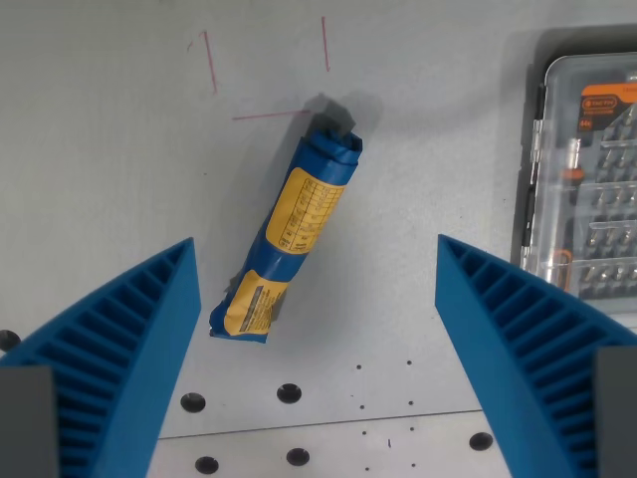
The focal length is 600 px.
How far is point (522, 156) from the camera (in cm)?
36.7
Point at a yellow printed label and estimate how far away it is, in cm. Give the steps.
Location: (294, 234)
Opposite edges: (282, 250), (317, 180)
Size in the image = √((317 - 282)² + (250 - 180)²) = 78 px
True size ≈ 4.7 cm
Depth = focal length × true size / size in the image = 600 × 4.7 / 78 = 36.2 cm
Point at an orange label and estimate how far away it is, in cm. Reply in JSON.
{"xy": [601, 104], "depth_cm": 34.3}
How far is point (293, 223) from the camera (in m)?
0.345
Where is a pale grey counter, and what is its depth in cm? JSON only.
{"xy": [119, 199], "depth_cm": 37.2}
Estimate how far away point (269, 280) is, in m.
0.361
